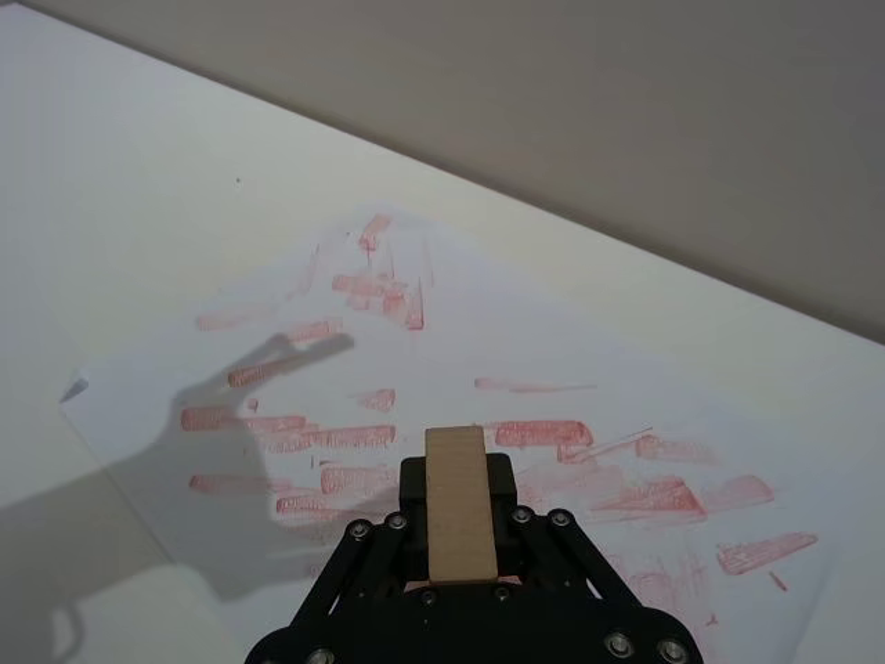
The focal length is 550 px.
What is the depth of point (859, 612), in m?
0.196
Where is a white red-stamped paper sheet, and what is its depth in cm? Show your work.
Position in the image: (256, 428)
Endpoints: (69, 418), (800, 442)
Apparent span = √((800 − 69)² + (442 − 418)²) = 731 px
Real span ≈ 32.8 cm
Depth = focal length × real span / apparent span = 550 × 32.8 / 731 = 24.7 cm
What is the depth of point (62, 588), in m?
0.200
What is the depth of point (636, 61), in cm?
26.2
